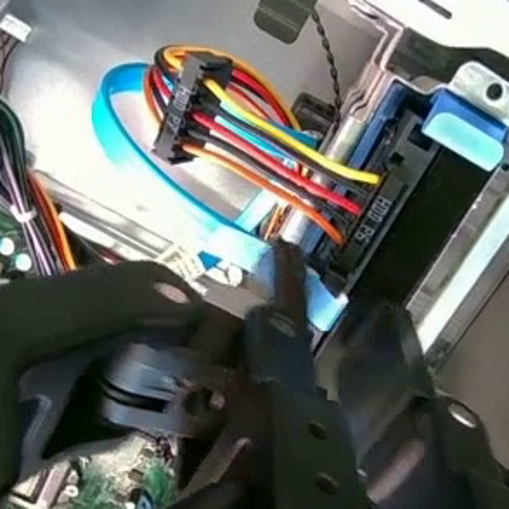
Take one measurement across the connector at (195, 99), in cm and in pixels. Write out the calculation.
Physical size ~ 2.5 cm
Edge pixels: (171, 163), (212, 55)
Size in the image = sqrt((212 - 171)**2 + (163 - 55)**2) = 116 px
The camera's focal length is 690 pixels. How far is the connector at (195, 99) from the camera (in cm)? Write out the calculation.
Depth = focal length * physical size / size in the image = 690 * 2.5 / 116 = 14.9 cm
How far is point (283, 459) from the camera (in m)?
0.08
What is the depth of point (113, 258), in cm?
31.7
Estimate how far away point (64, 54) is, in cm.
28.8
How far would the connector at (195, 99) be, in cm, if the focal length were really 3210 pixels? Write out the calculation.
Depth = focal length * physical size / size in the image = 3210 * 2.5 / 116 = 69.2 cm
